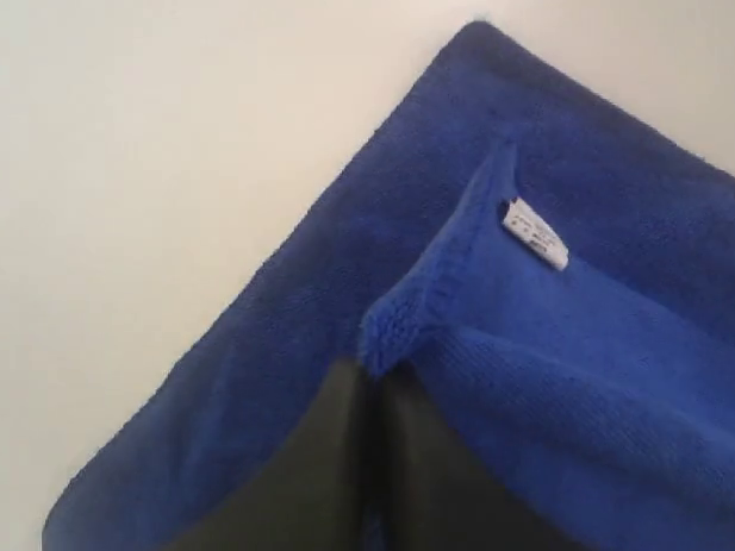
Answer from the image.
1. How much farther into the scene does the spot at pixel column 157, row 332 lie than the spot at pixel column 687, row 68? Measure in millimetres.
about 42mm
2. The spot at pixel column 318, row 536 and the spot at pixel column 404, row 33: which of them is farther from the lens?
the spot at pixel column 404, row 33
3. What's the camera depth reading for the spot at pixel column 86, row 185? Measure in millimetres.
about 288mm
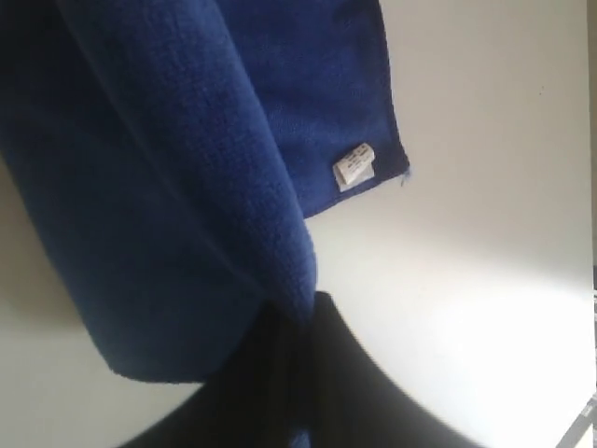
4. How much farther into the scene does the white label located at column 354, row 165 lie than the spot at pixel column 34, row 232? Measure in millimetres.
about 81mm
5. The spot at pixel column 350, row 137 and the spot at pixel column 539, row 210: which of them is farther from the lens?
the spot at pixel column 539, row 210
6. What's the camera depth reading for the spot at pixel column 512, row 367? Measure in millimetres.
about 428mm
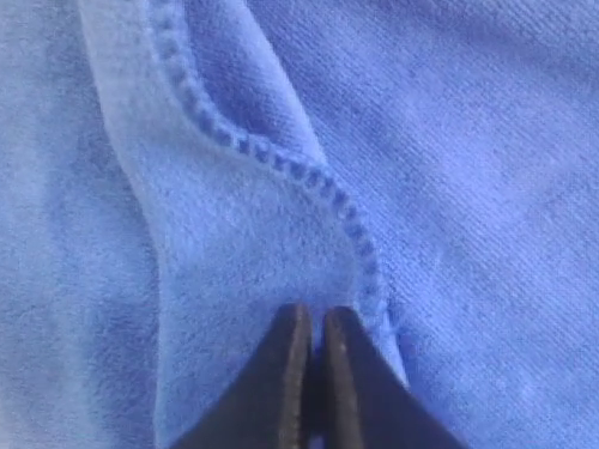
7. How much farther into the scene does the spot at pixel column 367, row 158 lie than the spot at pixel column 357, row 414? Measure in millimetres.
about 46mm
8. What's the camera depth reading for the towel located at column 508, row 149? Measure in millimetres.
about 125mm
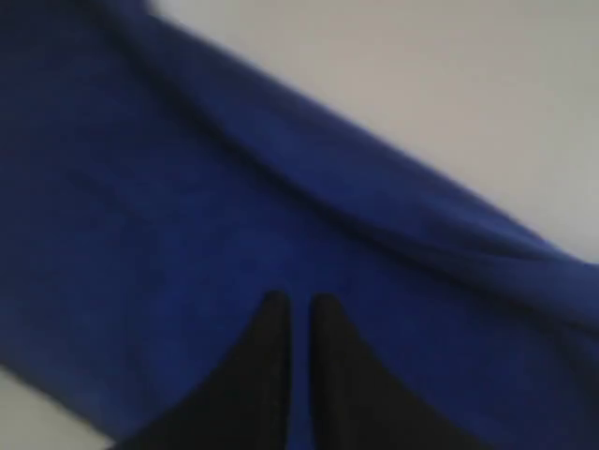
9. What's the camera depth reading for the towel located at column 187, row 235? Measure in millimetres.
about 245mm
